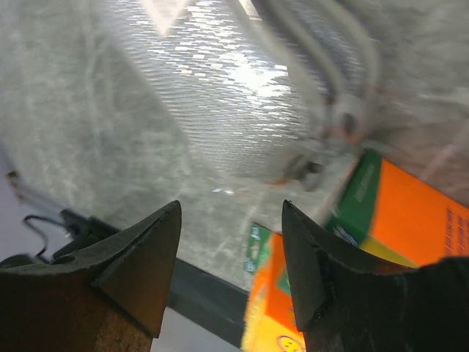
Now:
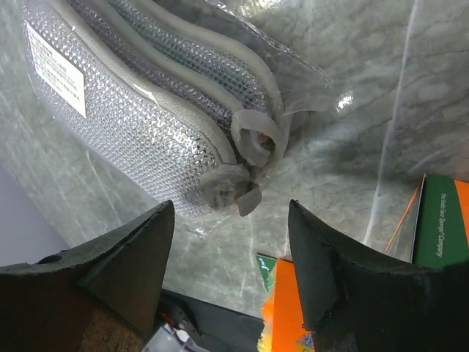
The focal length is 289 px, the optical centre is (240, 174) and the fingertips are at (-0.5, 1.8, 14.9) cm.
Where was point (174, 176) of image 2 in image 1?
[240, 135]
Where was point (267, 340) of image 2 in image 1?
[259, 310]
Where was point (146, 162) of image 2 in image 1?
[211, 110]
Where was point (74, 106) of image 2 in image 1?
[156, 22]
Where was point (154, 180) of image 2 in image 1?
[209, 130]
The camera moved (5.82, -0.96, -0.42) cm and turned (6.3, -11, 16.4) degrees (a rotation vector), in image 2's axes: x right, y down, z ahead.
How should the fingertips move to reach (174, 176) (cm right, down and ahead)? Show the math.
Match in image 1: (240, 135)
Lens distortion: small
Without the rotation = (240, 135) rotated by (-6.3, 11, -16.4) degrees = (289, 160)
Disparity in x = 289 − 174 = 115 px
Pixels from centre = 289 − 240 = 49 px
Depth = (focal length × move right − pixels from centre × move ahead) ÷ disparity = (289 × 5.82 − 49 × (-0.42)) ÷ 115 = (1681.98 − (-20.58)) ÷ 115 = 1702.56 ÷ 115 = 14.8 cm
Right of the camera = (x − centre x) × depth ÷ focal length = (174 − 240) × 14.8 ÷ 289 = -3.4 cm
Down from the camera = (y − centre y) × depth ÷ focal length = (176 − 174) × 14.8 ÷ 289 = 0.1 cm
From the fingertips = (right, down, depth) − fingertips = (-3.4, 0.1, 14.8) − (-0.5, 1.8, 14.9) = (-2.9, -1.7, -0.1) cm
Between the fingers? maybe
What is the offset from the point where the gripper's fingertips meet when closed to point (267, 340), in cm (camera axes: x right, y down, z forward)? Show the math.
Match in image 1: (259, 310)
Lens distortion: small
Without the rotation = (259, 310) rotated by (-6.3, 11, -16.4) degrees = (366, 338)
Disparity in x = 366 − 267 = 99 px
Pixels from centre = 366 − 240 = 126 px
Depth = (focal length × move right − pixels from centre × move ahead) ÷ disparity = (289 × 5.82 − 126 × (-0.42)) ÷ 99 = (1681.98 − (-52.92)) ÷ 99 = 1734.9 ÷ 99 = 17.5 cm
Right of the camera ≈ 1.7 cm
Down from the camera ≈ 10.2 cm
From the fingertips = (right, down, depth) − fingertips = (1.7, 10.2, 17.5) − (-0.5, 1.8, 14.9) = (2.2, 8.4, 2.6) cm
Between the fingers? no
